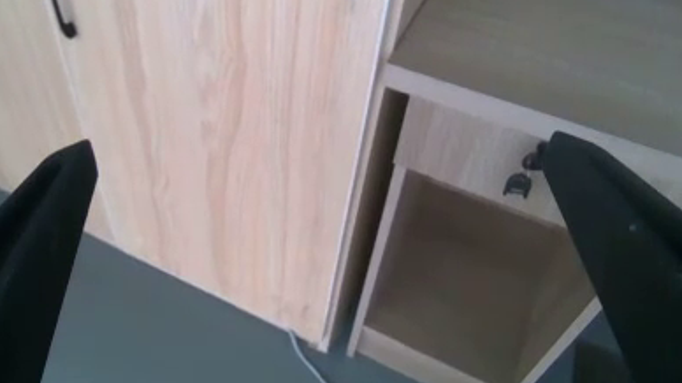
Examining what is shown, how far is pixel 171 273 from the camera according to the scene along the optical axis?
3.655 ft

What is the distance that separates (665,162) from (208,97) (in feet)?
1.581

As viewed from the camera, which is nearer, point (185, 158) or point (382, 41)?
point (382, 41)

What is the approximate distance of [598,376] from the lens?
3.802ft

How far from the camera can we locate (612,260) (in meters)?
0.114

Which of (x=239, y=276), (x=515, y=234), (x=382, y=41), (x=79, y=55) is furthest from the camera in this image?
(x=515, y=234)

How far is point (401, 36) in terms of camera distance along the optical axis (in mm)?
593

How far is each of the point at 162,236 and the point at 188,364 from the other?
0.812ft

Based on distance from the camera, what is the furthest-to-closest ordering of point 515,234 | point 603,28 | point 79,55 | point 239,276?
point 515,234
point 239,276
point 79,55
point 603,28

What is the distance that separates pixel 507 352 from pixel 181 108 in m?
0.659

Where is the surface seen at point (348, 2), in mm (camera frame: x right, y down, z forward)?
(5, -177, 556)

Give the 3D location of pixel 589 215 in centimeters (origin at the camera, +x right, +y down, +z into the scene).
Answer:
(4.8, 0.5, 12.2)

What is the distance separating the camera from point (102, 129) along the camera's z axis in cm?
86.4

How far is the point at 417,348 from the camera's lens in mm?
996

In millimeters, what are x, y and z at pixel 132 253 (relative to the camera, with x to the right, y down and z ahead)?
(-421, 128, 1142)

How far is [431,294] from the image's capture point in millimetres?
1056

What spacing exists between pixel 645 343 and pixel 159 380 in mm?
1066

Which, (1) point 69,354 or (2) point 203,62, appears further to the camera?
(1) point 69,354

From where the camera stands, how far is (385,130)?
2.255ft

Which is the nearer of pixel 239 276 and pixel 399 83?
pixel 399 83

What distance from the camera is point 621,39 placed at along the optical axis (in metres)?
0.643

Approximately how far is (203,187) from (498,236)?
1.887 ft

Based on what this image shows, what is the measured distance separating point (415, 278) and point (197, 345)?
42.5 centimetres
